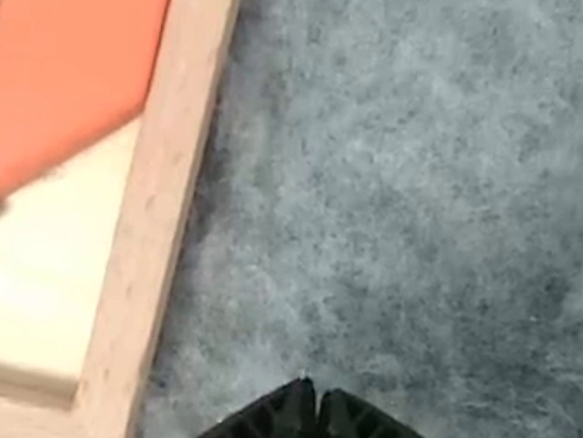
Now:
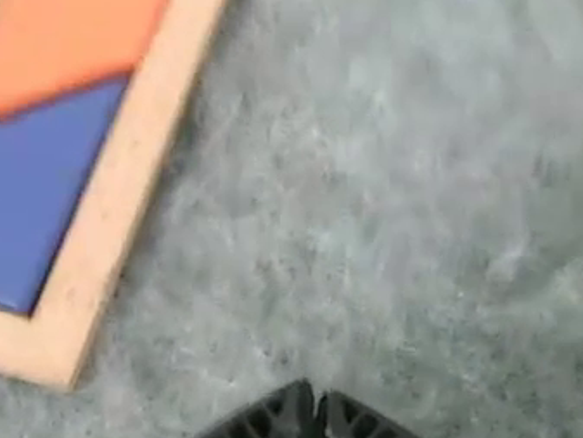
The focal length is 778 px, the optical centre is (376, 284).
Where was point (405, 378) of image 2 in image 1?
[468, 423]
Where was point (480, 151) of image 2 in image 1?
[561, 142]
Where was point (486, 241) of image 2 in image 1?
[566, 256]
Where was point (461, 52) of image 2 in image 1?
[539, 10]
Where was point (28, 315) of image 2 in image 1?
[68, 406]
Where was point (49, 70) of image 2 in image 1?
[44, 128]
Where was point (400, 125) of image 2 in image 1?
[461, 119]
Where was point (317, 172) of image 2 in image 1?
[363, 191]
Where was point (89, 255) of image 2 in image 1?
[117, 336]
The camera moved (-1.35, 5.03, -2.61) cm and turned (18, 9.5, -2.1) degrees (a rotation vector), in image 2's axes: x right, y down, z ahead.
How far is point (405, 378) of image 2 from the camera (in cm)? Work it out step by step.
Match in image 1: (468, 423)
Lens distortion: small
Without the rotation = (468, 423) rotated by (-18, -9.5, 2.1) degrees = (330, 700)
Shift in y = 700 − 378 = 322 px
Pixels from centre = 700 − 284 = 416 px
Depth = (focal length × move down − pixels from centre × move ahead) / shift = (778 × 5.03 − 416 × (-2.61)) / 322 = (3913.34 − (-1085.76)) / 322 = 4999.1 / 322 = 15.5 cm
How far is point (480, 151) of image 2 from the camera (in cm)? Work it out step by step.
Match in image 1: (561, 142)
Lens distortion: small
Without the rotation = (561, 142) rotated by (-18, -9.5, 2.1) degrees = (427, 394)
Shift in y = 394 − 151 = 243 px
Pixels from centre = 394 − 284 = 110 px
Depth = (focal length × move down − pixels from centre × move ahead) / shift = (778 × 5.03 − 110 × (-2.61)) / 243 = (3913.34 − (-287.1)) / 243 = 4200.44 / 243 = 17.3 cm
